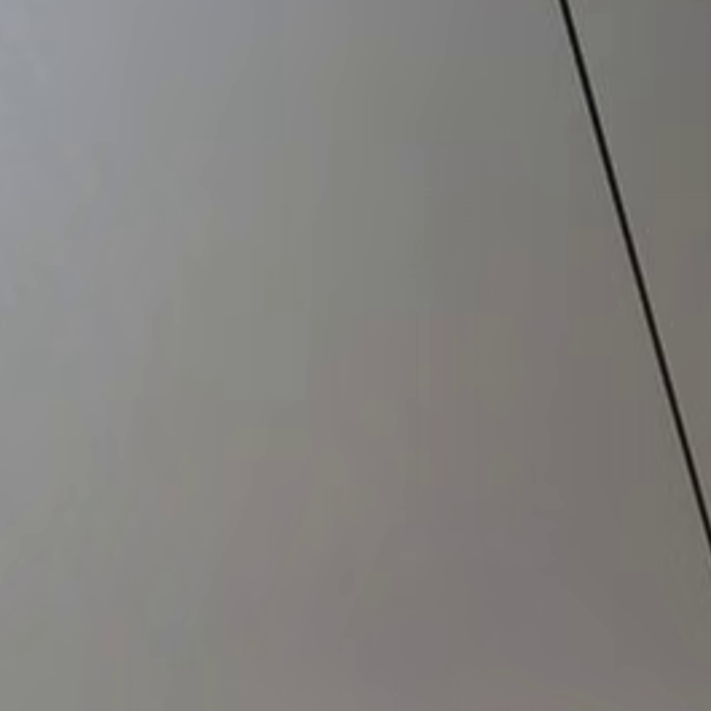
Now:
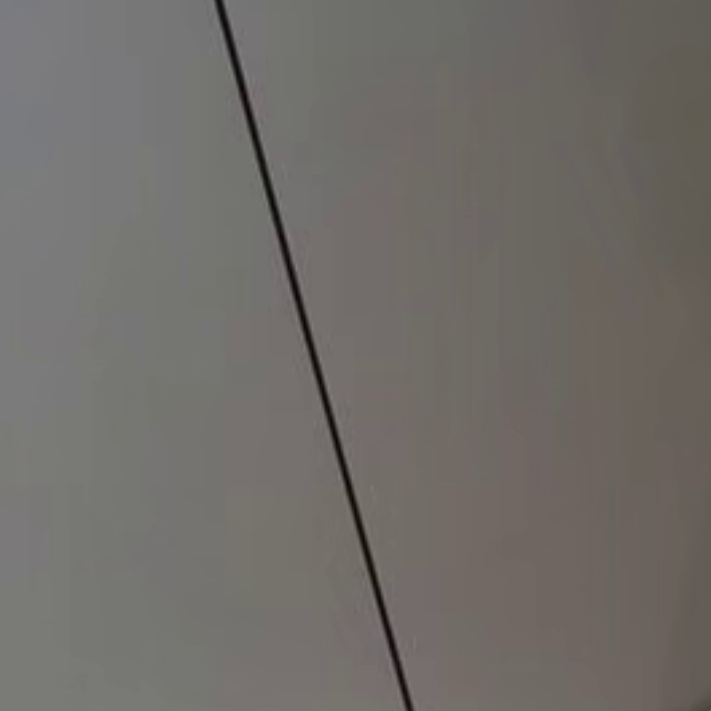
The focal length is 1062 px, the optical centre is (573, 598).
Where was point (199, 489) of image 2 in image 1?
[563, 493]
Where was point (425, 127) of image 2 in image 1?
out of view
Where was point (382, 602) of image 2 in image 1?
out of view
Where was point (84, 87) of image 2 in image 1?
[459, 141]
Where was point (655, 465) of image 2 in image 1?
out of view
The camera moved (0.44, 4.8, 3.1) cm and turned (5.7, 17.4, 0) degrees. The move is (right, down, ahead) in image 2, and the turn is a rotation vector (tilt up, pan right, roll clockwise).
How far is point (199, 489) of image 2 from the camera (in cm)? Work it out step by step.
In image 1: (563, 493)
Lens distortion: small
Without the rotation = (563, 493) rotated by (-5.7, -17.4, 0) degrees = (230, 597)
Parallax in y = 597 − 489 = 108 px
Pixels from centre = 597 − 598 = -1 px
Depth = (focal length × move down − pixels from centre × move ahead) ÷ parallax = (1062 × 4.8 − (-1) × 3.1) ÷ 108 = (5097.6 − (-3.1)) ÷ 108 = 5100.7 ÷ 108 = 47.2 cm
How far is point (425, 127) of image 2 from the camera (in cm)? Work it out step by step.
In image 1: out of view, so can't triangulate
Estimated depth ≈ 53.4 cm
